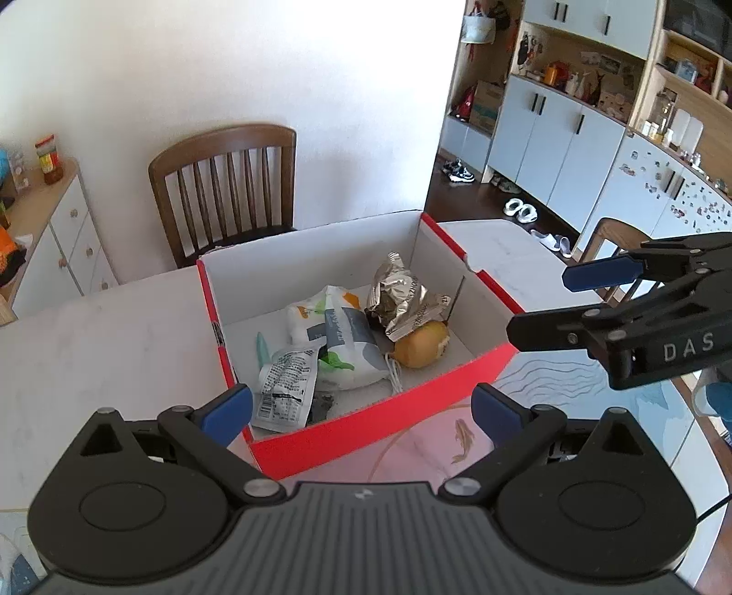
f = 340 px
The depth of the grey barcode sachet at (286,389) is 31.4 centimeters.
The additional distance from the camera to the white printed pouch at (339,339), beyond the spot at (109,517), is 31.0 centimeters.
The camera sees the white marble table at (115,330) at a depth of 37.4 centimeters.
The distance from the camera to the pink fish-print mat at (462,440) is 33.5 centimeters.
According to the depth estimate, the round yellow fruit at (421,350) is 35.5 centimeters from the camera.
